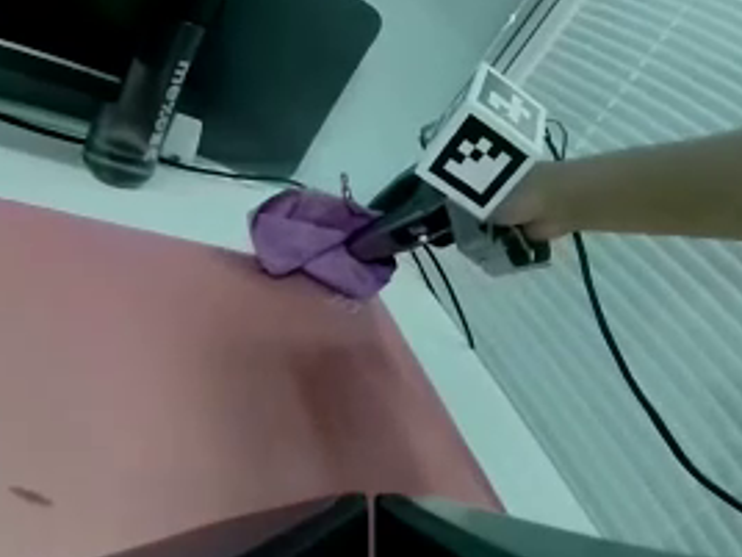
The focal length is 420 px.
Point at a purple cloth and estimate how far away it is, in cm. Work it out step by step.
Pixel: (297, 228)
Edge pixels: (313, 278), (336, 196)
Size in the image = sqrt((336 - 313)^2 + (278 - 196)^2) = 85 px
Actual size ≈ 8.3 cm
Distance from the camera = focal length * actual size / size in the image = 420 * 8.3 / 85 = 41.0 cm
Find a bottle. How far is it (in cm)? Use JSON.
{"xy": [131, 131], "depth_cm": 32.3}
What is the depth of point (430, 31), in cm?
50.6
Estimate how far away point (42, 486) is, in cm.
15.1
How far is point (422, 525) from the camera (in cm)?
8.6
